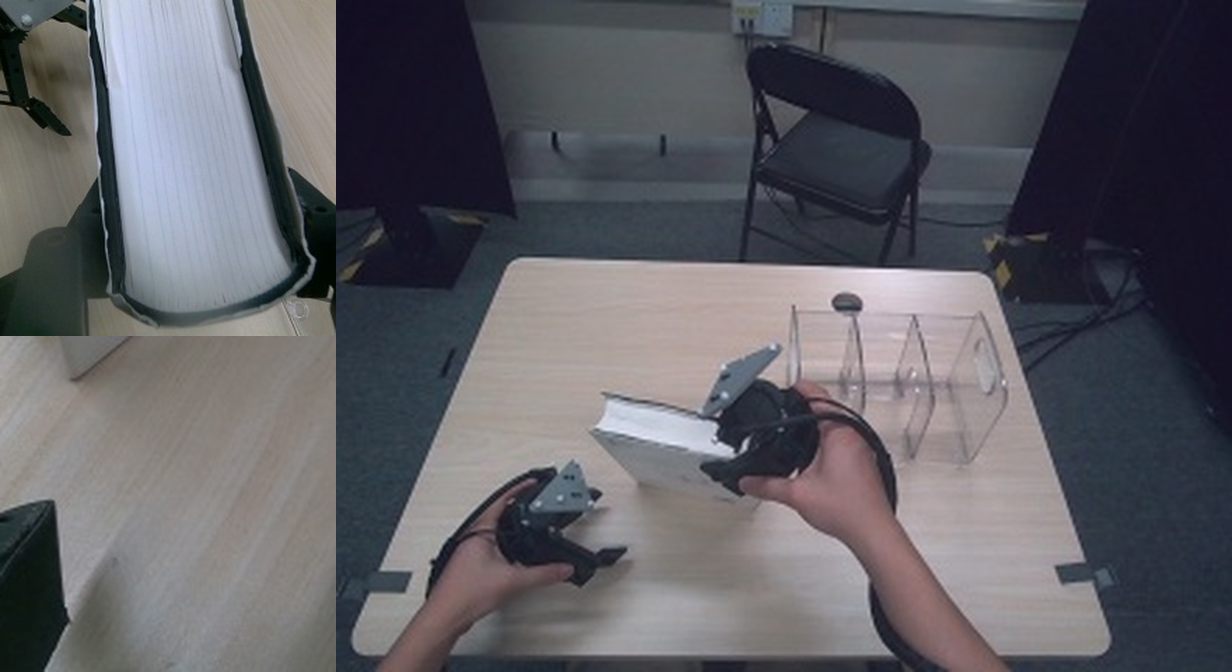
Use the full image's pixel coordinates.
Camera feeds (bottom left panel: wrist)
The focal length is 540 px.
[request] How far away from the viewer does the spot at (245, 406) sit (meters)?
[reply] 0.129 meters
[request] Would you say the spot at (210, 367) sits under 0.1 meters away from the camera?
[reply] no
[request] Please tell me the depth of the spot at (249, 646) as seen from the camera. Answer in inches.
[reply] 4.3 inches
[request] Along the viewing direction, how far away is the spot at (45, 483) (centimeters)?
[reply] 12.8 centimeters
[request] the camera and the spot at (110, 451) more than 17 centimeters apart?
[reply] no
